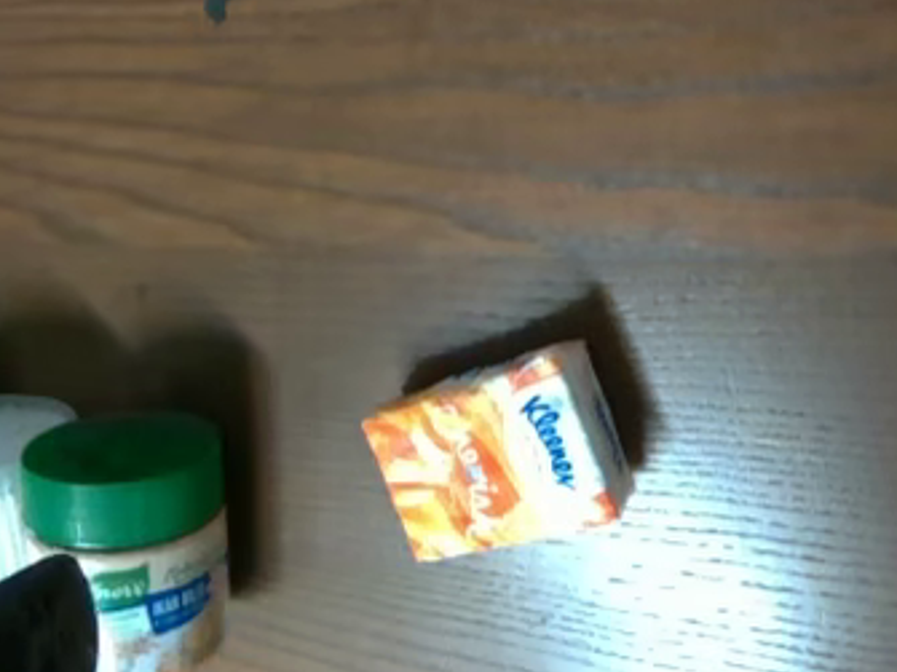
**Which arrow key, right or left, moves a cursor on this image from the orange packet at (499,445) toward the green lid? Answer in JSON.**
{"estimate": "left"}

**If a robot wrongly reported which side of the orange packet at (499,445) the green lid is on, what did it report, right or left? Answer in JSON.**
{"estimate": "right"}

